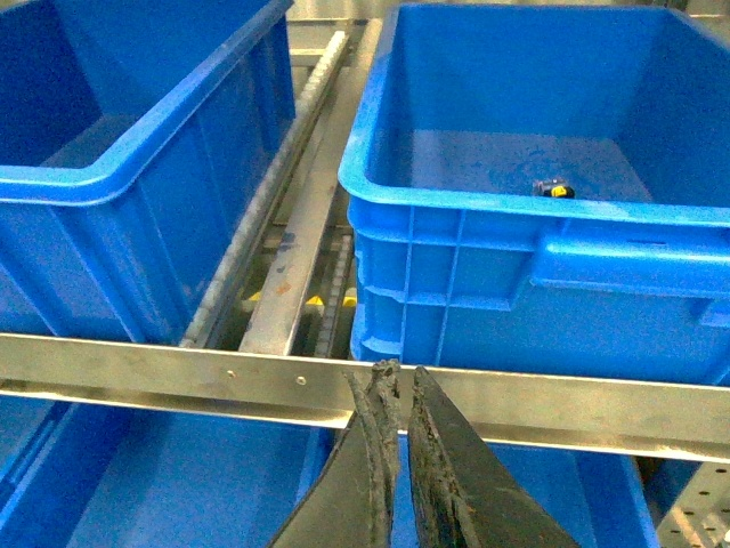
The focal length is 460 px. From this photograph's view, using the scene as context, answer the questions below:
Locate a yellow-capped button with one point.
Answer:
(557, 190)

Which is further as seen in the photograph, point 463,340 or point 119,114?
point 119,114

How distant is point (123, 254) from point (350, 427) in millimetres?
271

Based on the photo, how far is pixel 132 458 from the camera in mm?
814

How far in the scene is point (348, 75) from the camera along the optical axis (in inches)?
31.55

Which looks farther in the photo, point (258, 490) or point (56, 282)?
point (258, 490)

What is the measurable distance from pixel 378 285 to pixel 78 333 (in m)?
0.256

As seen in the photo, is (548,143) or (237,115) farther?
(548,143)

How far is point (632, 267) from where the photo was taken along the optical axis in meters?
0.235

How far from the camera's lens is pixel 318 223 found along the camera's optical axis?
480 millimetres

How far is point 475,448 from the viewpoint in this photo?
7.3cm

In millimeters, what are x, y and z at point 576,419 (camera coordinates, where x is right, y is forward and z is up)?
(161, 345, -107)

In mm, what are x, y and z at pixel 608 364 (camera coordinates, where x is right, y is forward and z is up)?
(169, 312, -59)

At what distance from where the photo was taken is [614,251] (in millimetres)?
233

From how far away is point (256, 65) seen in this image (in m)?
0.504

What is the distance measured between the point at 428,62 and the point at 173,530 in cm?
82.1

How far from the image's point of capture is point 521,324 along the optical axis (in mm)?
291

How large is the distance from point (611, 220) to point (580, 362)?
4.94 inches
